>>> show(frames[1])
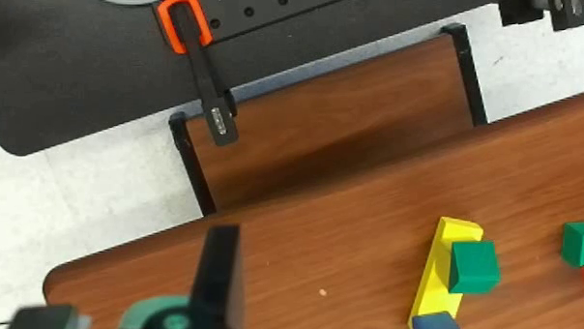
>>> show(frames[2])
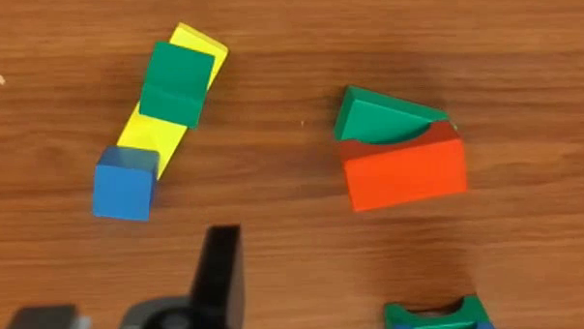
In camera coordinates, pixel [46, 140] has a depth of 41cm.
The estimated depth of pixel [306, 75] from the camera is 40cm.
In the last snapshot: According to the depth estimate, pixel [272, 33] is 39cm from the camera.
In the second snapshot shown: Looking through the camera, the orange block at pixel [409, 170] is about 37cm away.
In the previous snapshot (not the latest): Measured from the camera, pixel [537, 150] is 52cm away.
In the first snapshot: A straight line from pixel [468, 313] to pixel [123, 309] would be 26cm long.
